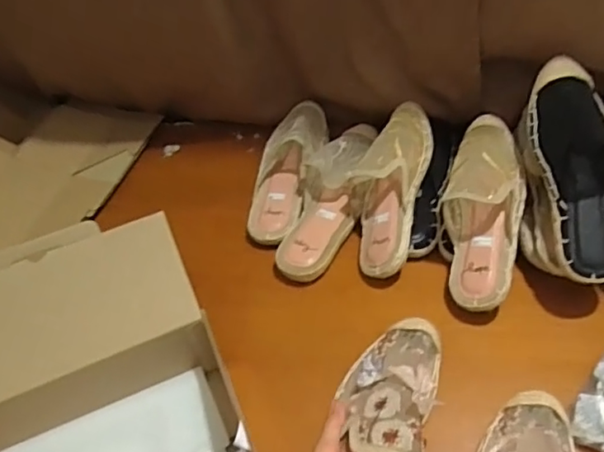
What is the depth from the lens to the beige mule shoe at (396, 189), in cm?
69.1
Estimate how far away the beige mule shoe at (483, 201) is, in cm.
64.0
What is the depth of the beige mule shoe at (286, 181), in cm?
77.8
